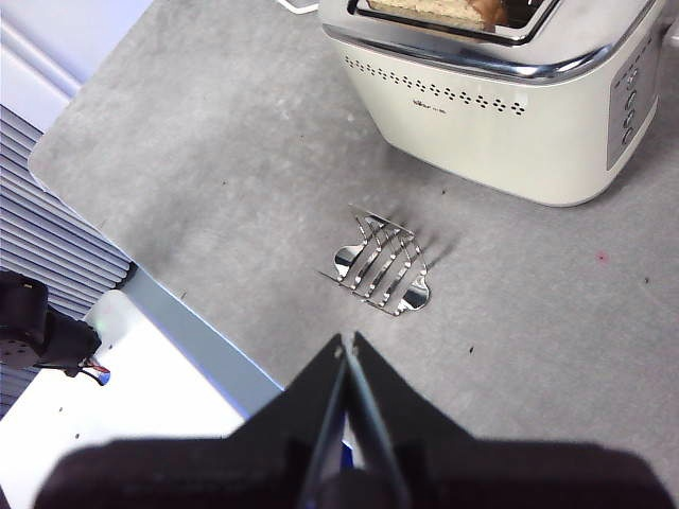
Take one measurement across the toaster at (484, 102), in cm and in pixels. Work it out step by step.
True size: about 24.4 cm
Edge pixels: (363, 102), (657, 102)
Size in the image = 657 - 363 = 294 px
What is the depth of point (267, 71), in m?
0.693
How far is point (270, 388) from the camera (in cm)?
48.6
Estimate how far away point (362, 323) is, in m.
0.467
